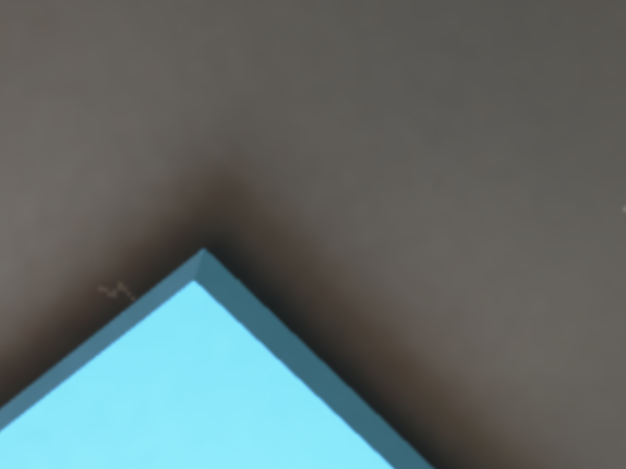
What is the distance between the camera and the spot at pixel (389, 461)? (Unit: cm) 19.0 centimeters
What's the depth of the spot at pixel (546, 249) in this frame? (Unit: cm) 18.2 centimeters
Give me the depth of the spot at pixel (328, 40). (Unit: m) 0.172 meters
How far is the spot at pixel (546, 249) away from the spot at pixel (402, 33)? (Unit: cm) 3.3 centimeters
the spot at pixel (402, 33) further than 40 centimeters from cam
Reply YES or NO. NO
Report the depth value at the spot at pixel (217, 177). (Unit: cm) 18.2 centimeters
